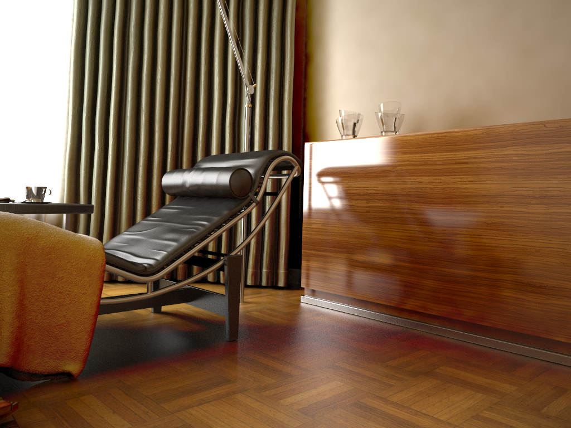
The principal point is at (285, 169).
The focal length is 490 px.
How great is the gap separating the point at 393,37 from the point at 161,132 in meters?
1.59

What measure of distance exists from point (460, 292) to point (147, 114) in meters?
2.21

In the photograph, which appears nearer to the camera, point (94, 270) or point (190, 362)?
point (94, 270)

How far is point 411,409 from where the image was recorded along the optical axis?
4.46 ft

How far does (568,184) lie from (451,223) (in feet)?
1.60

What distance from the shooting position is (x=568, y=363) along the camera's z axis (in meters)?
1.77

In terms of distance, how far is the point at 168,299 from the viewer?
83.6 inches

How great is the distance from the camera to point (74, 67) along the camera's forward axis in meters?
3.28

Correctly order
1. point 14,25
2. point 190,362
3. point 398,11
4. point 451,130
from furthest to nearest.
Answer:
point 14,25
point 398,11
point 451,130
point 190,362

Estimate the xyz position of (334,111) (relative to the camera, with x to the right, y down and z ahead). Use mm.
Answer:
(321, -381, 3239)

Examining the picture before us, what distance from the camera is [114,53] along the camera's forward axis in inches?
129

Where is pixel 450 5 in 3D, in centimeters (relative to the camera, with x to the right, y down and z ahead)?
(90, -89, 267)

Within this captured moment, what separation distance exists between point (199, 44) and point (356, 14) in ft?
3.54

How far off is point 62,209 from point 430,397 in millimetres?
1759

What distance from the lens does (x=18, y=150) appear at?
3.13 m

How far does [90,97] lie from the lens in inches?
128

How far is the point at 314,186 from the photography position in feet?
8.93

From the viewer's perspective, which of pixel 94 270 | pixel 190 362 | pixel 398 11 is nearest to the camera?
pixel 94 270

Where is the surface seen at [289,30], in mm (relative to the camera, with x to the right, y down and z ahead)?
(28, -922, 3270)

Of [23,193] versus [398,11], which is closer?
[398,11]

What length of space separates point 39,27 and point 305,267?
2325 mm

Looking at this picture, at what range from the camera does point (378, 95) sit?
2984 millimetres

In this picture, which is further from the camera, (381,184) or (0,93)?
(0,93)
